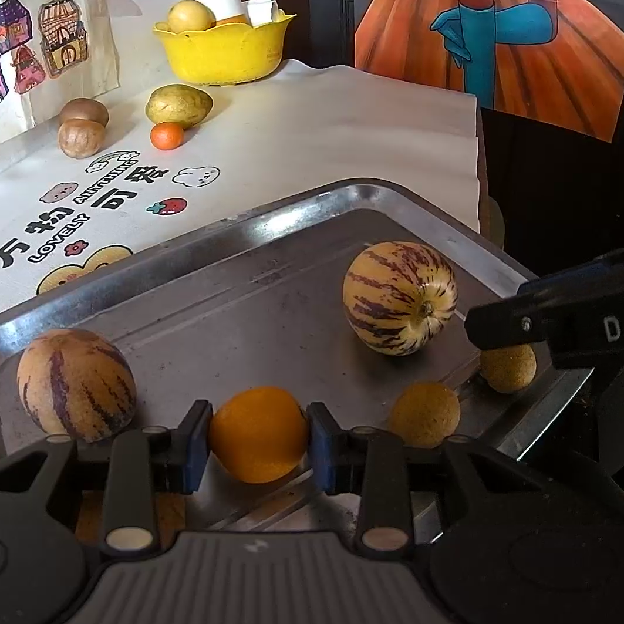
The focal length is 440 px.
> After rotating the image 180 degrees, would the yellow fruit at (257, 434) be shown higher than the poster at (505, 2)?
yes
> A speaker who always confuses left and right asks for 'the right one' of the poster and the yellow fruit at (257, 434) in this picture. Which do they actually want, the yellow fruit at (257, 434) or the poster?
the yellow fruit
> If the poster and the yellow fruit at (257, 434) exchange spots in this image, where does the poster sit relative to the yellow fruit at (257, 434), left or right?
left
